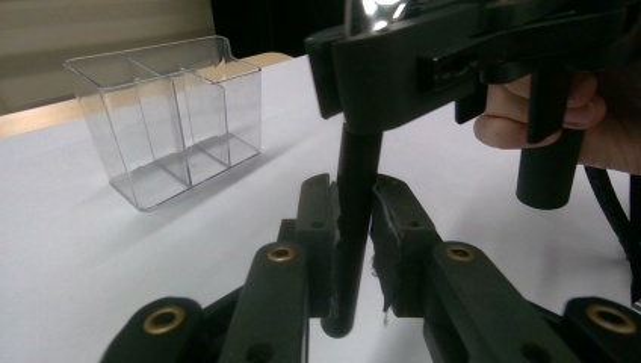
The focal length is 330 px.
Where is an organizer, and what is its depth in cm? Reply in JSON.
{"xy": [168, 96], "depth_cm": 22.3}
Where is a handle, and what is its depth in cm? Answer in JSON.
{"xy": [548, 162], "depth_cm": 15.2}
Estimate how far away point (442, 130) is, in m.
0.413
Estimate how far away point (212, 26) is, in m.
1.623
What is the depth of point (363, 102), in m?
0.082
